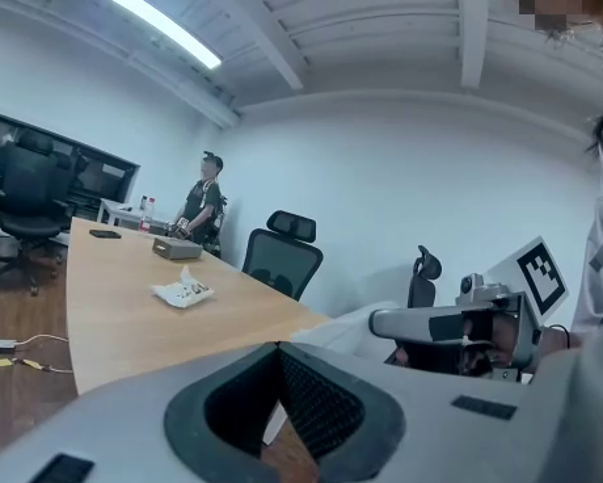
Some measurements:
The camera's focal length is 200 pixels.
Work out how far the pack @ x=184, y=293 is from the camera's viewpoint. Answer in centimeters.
44.9 centimeters.
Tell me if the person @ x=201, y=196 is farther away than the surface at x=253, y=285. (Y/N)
Y.
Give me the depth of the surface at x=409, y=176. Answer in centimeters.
149.8 centimeters.
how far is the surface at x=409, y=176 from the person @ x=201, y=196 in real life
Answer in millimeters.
1882 millimeters.
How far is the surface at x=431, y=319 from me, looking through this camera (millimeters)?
142 millimeters.
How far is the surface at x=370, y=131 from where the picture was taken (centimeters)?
169.3 centimeters.
